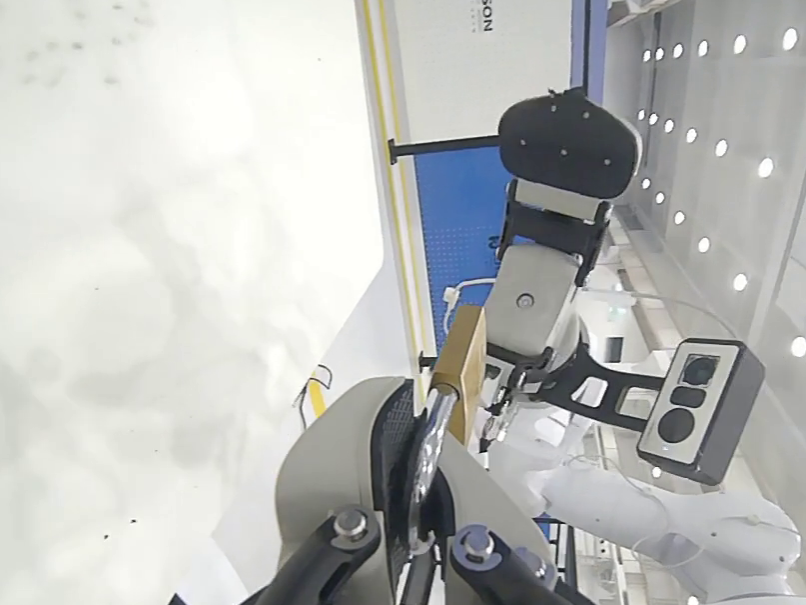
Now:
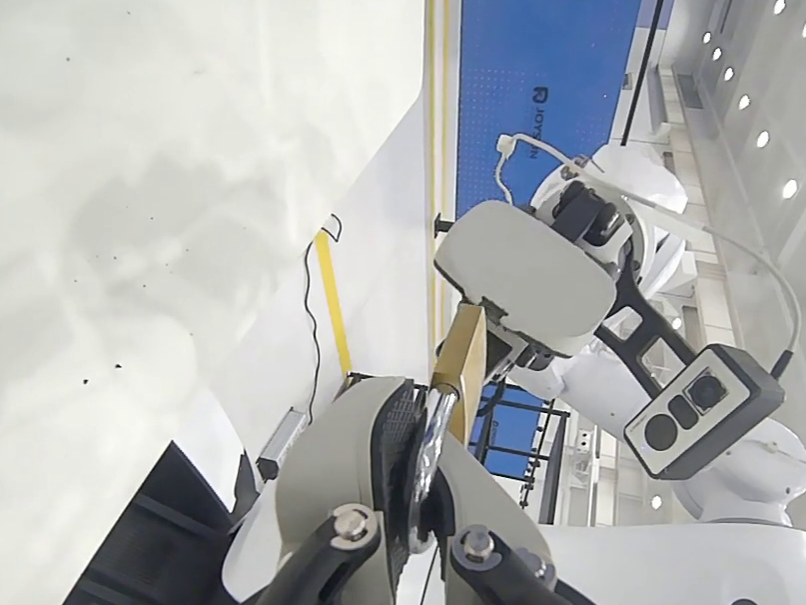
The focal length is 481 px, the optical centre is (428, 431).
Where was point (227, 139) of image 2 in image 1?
[220, 324]
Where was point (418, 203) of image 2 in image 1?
[401, 347]
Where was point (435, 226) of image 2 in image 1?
[420, 362]
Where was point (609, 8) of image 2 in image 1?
hidden
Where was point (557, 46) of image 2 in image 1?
[504, 202]
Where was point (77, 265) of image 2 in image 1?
[99, 438]
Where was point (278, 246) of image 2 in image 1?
[269, 401]
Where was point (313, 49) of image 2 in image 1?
[287, 247]
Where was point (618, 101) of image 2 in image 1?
hidden
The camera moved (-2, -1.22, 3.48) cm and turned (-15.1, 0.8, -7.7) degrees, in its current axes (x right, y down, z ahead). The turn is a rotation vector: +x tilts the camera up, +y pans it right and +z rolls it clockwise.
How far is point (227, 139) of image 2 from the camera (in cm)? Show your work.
Match in image 1: (220, 324)
Lens distortion: too large to triangulate
Depth by eye ≈ 28.5 cm
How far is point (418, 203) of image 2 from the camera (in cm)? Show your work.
Match in image 1: (401, 347)
Lens distortion: small
Corrected for the turn = (401, 347) rotated by (15.1, -0.8, 7.7) degrees = (413, 203)
Shift in x = 413 - 418 = -5 px, too small to triangulate
Depth by eye ≈ 332.7 cm
